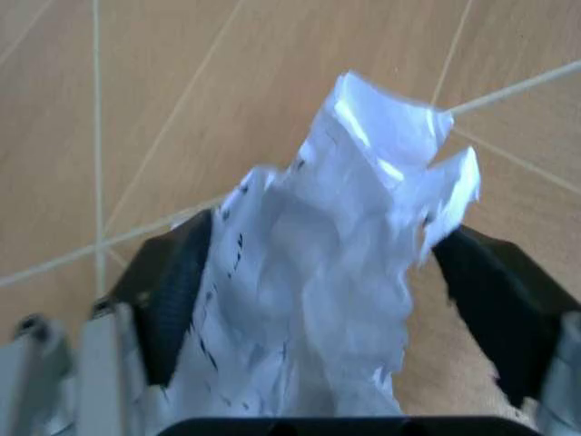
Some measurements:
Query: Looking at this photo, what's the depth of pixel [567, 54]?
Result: 0.175 m
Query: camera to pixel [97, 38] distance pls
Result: 0.217 m
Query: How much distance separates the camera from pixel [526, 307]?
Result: 0.078 m
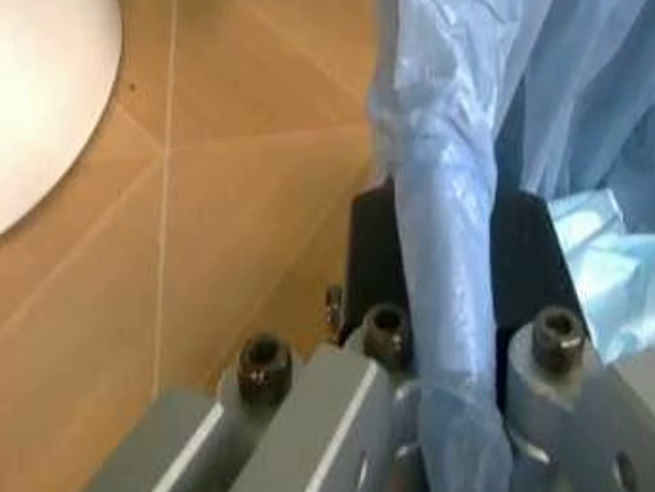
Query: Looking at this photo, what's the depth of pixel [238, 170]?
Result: 0.542 m
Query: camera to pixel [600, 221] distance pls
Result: 0.243 m
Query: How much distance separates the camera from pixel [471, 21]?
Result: 0.104 m
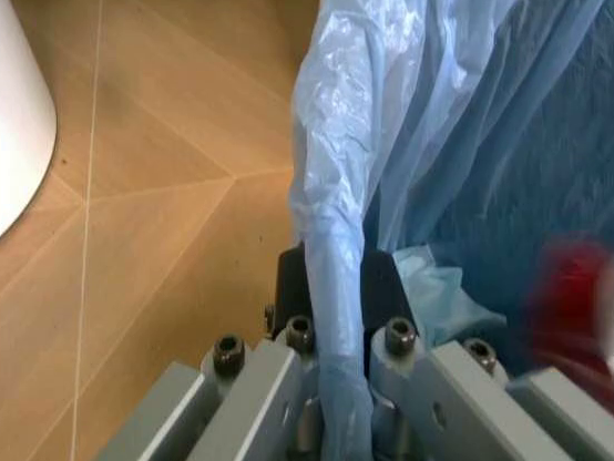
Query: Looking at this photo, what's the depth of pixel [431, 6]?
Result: 0.151 m
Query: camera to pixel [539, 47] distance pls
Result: 0.172 m
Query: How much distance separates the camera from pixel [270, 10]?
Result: 0.688 m
